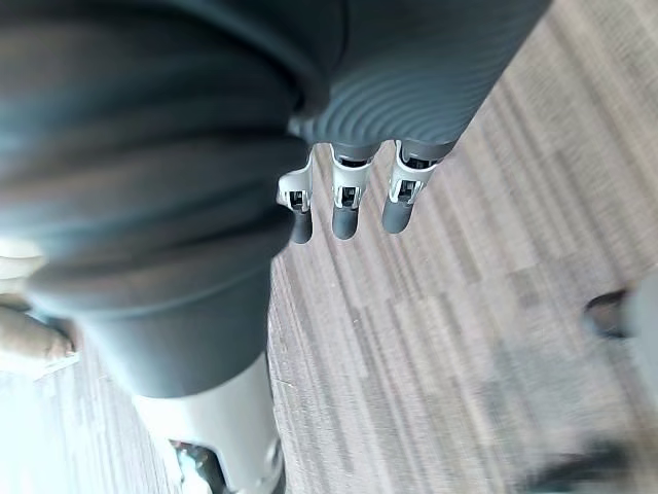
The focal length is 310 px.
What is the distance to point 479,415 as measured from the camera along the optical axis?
1.807ft

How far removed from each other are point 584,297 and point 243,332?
0.59 m

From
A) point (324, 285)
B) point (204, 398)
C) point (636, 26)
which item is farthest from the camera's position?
point (324, 285)

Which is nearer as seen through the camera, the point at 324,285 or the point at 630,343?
the point at 630,343

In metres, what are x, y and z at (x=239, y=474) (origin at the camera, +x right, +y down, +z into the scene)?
(-0.019, 0.049, 0.071)

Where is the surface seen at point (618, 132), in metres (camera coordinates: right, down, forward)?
(0.431, -0.186, 0.444)

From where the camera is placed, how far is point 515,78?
50.7cm

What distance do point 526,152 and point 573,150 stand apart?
0.06 m

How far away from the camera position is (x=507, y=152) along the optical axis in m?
0.52

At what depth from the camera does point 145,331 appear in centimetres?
5.6

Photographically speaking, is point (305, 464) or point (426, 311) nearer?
point (426, 311)

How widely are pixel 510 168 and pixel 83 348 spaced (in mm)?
1610

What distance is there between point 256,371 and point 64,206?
48 mm

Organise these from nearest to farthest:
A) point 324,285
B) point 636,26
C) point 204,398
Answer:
point 204,398, point 636,26, point 324,285

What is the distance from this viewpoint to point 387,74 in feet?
0.23

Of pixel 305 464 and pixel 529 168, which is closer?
pixel 529 168

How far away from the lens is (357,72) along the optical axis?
7.0cm

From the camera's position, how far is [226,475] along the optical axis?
0.07 meters

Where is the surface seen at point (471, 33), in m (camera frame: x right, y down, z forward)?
(0.031, -0.047, 0.065)

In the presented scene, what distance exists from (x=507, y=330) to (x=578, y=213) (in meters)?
0.21

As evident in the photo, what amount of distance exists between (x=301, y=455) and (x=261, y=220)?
2.786ft

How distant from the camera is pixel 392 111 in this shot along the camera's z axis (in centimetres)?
8.4

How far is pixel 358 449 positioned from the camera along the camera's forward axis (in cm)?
67.9
